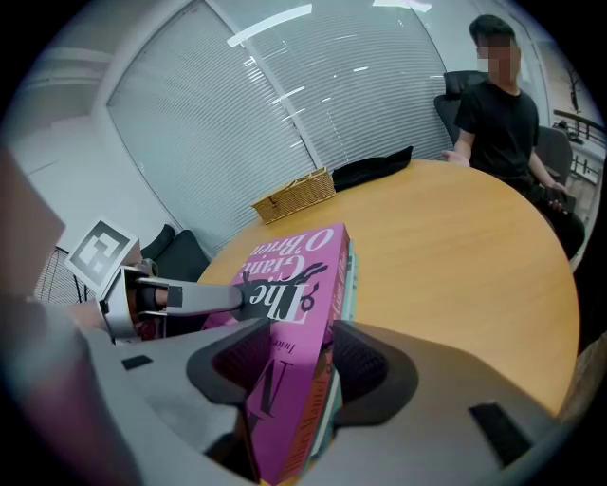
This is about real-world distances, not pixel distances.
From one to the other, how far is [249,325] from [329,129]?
840 millimetres

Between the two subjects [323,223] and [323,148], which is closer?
[323,223]

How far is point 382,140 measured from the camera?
0.61 metres

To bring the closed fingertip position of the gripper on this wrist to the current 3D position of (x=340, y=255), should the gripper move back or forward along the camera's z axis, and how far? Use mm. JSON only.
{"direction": "forward", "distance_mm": 37}

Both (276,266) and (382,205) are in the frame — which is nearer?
(276,266)

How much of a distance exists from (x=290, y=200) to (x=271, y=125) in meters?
0.47

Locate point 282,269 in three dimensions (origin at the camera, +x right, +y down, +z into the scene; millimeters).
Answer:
(-26, 26, 165)

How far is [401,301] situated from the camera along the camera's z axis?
0.425 feet

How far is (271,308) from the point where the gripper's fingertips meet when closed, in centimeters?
3.1

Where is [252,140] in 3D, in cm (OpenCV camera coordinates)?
(-26.5, -54.9, 61.7)

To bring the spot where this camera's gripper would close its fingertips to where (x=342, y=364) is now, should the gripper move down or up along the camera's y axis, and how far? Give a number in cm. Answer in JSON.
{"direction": "down", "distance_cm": 2.4}

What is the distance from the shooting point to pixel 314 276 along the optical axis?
13.4 cm

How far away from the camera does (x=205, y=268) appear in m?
0.86

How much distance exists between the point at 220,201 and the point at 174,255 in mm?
492

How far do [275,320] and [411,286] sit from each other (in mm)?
147

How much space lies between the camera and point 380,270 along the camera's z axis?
172 mm

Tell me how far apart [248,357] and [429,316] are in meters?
0.16

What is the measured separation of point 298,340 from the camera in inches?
3.67

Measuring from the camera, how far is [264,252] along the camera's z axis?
220mm

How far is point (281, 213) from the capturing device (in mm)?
511

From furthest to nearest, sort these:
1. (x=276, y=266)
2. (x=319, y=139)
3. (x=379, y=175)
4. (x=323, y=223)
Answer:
(x=319, y=139)
(x=379, y=175)
(x=323, y=223)
(x=276, y=266)

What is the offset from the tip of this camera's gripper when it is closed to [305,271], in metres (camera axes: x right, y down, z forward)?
(0.009, -0.027, 0.038)

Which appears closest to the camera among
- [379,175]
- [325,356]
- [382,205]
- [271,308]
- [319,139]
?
[325,356]

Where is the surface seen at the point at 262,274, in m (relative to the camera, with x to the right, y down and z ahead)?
(-0.053, 0.036, 0.176)

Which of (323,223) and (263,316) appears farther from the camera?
(323,223)

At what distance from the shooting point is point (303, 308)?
0.368 feet
